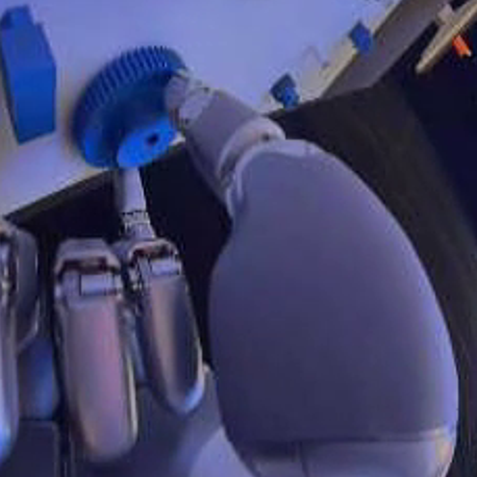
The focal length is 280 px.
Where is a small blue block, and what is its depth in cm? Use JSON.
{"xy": [28, 73], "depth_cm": 5.4}
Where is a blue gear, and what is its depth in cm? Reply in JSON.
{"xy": [126, 107], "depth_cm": 11.1}
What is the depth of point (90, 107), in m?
0.103
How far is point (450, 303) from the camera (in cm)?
114.9
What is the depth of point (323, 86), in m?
0.336
